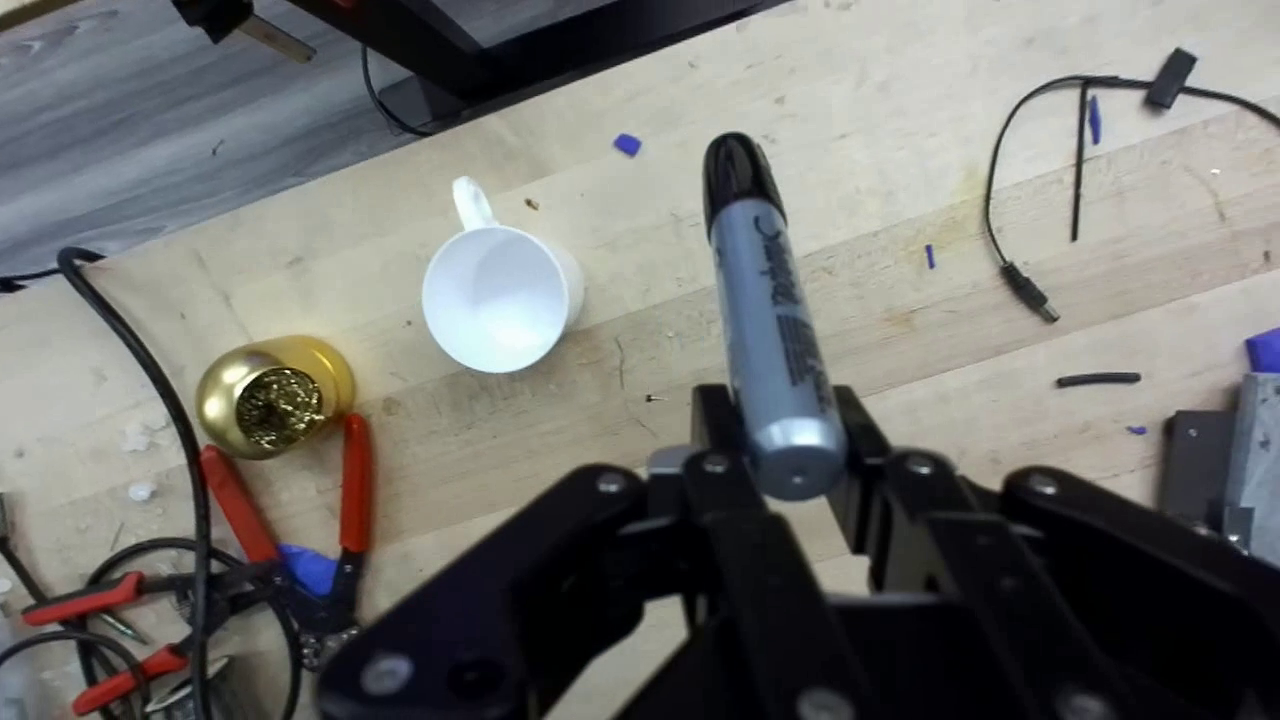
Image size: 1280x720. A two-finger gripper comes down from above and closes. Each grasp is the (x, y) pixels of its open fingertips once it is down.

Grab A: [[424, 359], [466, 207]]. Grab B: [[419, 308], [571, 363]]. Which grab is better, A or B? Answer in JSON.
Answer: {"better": "B", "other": "slips"}

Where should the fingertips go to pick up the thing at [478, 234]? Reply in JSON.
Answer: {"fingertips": [[429, 231], [589, 274]]}

